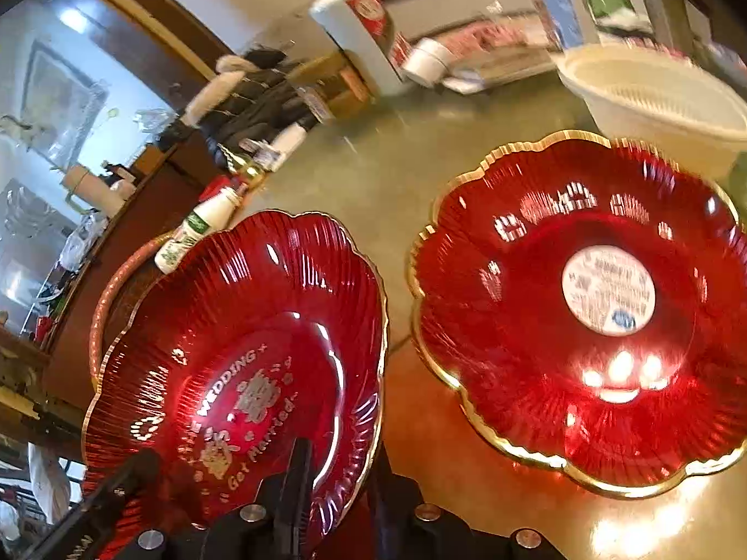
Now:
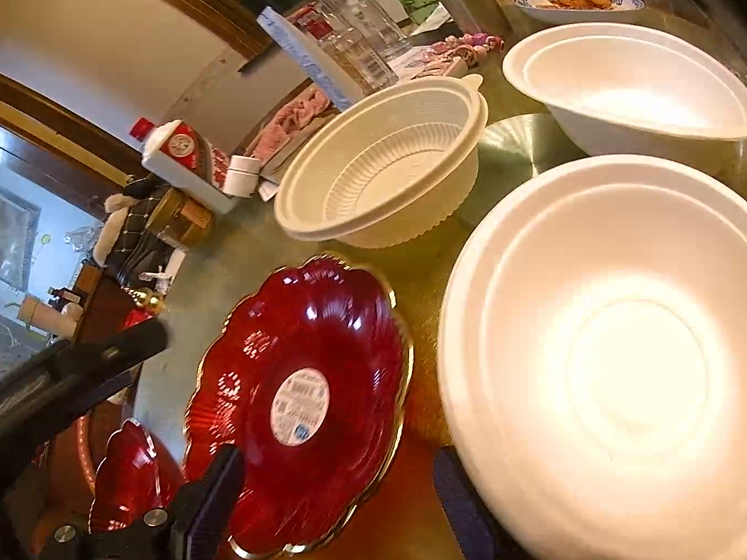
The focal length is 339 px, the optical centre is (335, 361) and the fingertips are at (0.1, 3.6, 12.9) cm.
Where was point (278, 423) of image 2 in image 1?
[580, 301]
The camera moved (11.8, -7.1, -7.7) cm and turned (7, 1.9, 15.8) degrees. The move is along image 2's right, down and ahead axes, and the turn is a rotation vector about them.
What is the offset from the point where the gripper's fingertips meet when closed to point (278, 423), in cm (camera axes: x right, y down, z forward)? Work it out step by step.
Match in image 1: (580, 301)
Lens distortion: too large to triangulate
Depth by eye ≈ 19.1 cm
Right of the camera = (x − centre x) × depth / focal length = (278 − 335) × 19.1 / 339 = -3.2 cm
Down from the camera = (y − centre y) × depth / focal length = (423 − 361) × 19.1 / 339 = 3.5 cm
Offset = (right, down, depth) − fingertips = (-3.2, 3.5, 19.1) − (0.1, 3.6, 12.9) = (-3.3, -0.1, 6.2) cm
Is that point where the fingertips would close? no
